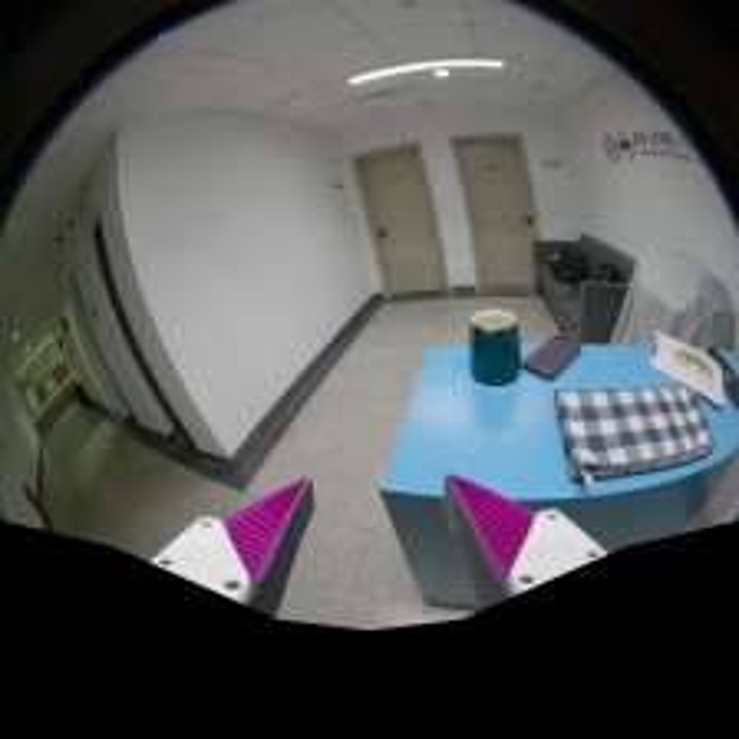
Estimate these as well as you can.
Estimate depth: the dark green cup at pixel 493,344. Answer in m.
0.481 metres
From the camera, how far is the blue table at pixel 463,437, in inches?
17.1 inches
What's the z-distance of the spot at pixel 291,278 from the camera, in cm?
237.6 centimetres
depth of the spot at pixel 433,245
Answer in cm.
354.4 centimetres
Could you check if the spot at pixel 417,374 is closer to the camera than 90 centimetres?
no
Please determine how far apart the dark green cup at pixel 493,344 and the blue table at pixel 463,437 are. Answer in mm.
173 millimetres
